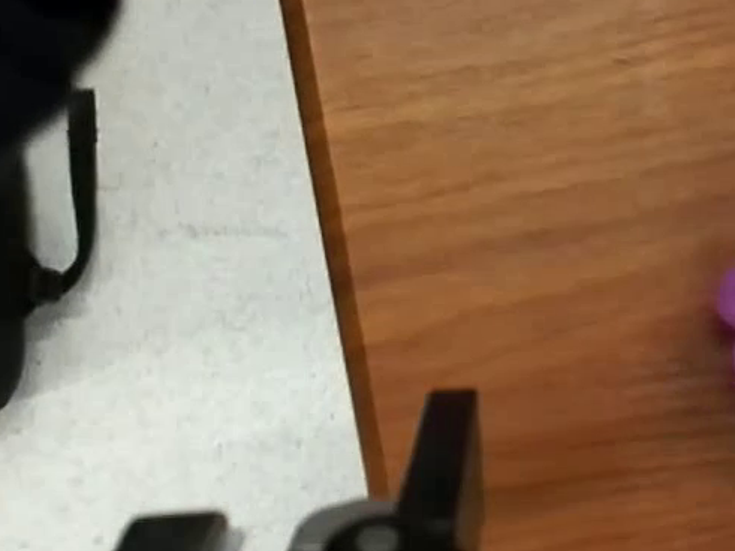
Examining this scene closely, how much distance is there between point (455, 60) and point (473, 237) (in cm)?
4.1

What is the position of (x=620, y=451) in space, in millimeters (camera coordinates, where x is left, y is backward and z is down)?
(-58, -247, 41)

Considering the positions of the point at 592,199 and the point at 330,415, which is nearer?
the point at 592,199

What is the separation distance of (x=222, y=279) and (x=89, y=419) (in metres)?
0.176

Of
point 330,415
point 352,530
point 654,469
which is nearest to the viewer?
point 352,530

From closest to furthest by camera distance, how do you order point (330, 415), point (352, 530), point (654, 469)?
point (352, 530)
point (654, 469)
point (330, 415)

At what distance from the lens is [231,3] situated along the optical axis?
1042 mm

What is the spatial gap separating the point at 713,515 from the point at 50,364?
35.50 inches

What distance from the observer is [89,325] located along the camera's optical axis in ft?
3.491

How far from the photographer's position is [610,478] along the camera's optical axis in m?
0.248

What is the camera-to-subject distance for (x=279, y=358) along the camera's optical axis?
3.375 feet

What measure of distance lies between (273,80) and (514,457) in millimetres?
819

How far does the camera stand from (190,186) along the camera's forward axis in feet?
3.435

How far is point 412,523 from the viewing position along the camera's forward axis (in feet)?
0.392

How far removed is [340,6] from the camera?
0.259 meters

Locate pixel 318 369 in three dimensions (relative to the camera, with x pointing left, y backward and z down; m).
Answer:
(0.042, -1.021, 0.085)

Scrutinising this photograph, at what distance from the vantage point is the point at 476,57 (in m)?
0.253

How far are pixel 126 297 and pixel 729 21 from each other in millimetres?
870

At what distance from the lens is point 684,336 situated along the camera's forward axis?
0.244m

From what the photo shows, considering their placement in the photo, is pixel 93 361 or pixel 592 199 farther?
pixel 93 361

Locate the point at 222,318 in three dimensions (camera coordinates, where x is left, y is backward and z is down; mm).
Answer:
(126, -1040, 39)

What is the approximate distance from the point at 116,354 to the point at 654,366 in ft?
2.834

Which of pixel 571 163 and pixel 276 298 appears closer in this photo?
pixel 571 163
